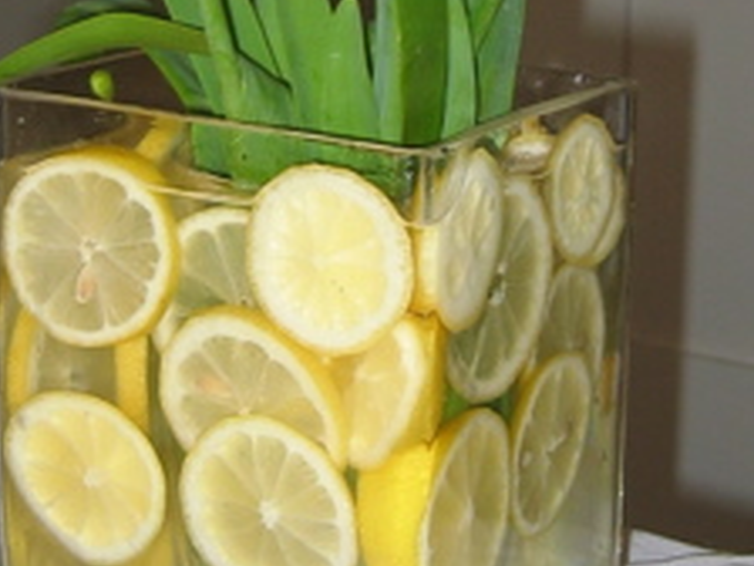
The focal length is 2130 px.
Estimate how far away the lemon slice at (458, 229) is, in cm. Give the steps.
Opposite edges: (479, 146), (448, 333)
True size ≈ 5.3 cm
Apparent size = sqrt((479 - 448)^2 + (333 - 146)^2) = 190 px
Depth = focal length * true size / apparent size = 2130 * 5.3 / 190 = 59.4 cm
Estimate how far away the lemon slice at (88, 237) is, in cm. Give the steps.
Opposite edges: (88, 149), (88, 349)
True size ≈ 6.0 cm
Apparent size = 349 - 149 = 200 px
Depth = focal length * true size / apparent size = 2130 * 6.0 / 200 = 63.9 cm
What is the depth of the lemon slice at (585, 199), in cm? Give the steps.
Opposite edges: (584, 114), (591, 264)
True size ≈ 4.8 cm
Apparent size = sqrt((591 - 584)^2 + (264 - 114)^2) = 150 px
Depth = focal length * true size / apparent size = 2130 * 4.8 / 150 = 68.2 cm
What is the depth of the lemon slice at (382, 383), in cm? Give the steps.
Opposite edges: (433, 318), (352, 468)
True size ≈ 4.7 cm
Apparent size = sqrt((433 - 352)^2 + (468 - 318)^2) = 170 px
Depth = focal length * true size / apparent size = 2130 * 4.7 / 170 = 58.9 cm
